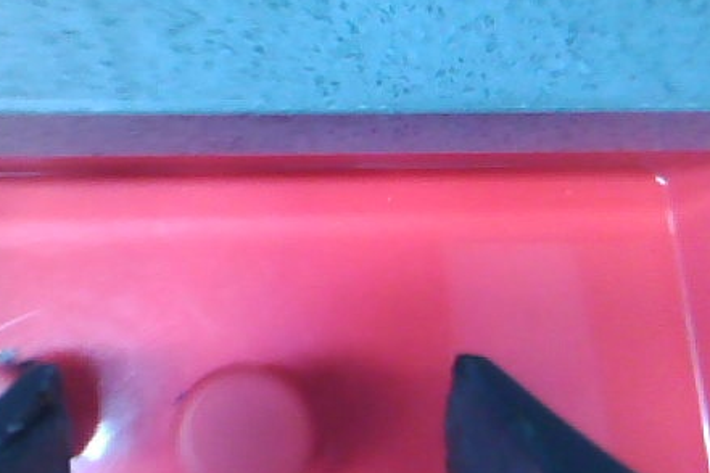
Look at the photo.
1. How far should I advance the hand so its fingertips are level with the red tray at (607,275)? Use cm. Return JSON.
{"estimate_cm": 18.3}
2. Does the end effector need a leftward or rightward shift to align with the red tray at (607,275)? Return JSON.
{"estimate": "right"}
